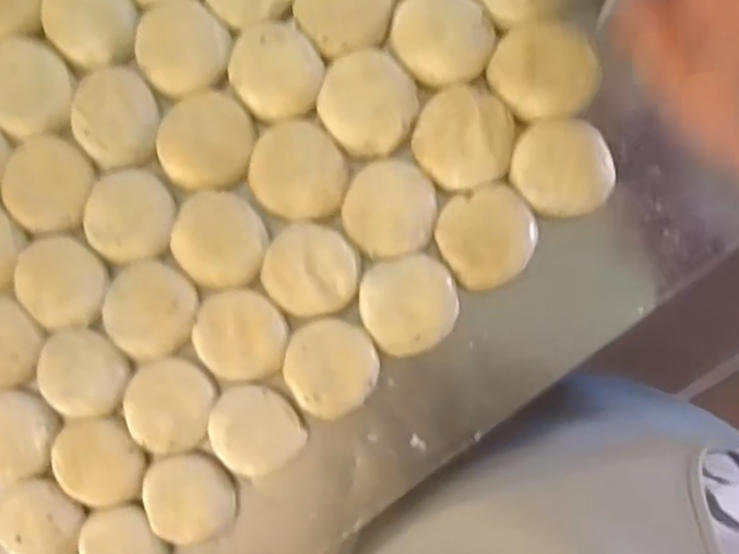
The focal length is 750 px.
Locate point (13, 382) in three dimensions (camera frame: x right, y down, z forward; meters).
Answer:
(-0.232, 0.069, 0.469)

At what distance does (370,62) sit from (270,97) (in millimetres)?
63

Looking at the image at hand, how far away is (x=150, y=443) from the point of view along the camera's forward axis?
0.459 m

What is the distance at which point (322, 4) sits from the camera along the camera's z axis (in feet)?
1.564

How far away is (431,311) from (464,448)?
9.4 cm

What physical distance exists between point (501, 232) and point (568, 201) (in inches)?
1.70

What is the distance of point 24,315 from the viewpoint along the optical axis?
0.470 metres

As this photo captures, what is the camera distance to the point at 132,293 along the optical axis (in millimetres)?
468

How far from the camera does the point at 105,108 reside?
0.477 metres

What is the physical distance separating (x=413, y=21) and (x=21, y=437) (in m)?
0.357

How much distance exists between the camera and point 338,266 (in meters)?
0.466

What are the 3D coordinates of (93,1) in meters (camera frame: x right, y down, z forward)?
(-0.169, -0.164, 0.476)

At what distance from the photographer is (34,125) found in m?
0.482

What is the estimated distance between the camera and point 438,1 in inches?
18.48

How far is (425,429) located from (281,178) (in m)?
0.181

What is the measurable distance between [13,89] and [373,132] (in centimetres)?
22.5

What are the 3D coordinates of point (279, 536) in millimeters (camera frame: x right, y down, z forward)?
(-60, 173, 474)

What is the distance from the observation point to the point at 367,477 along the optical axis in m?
0.474
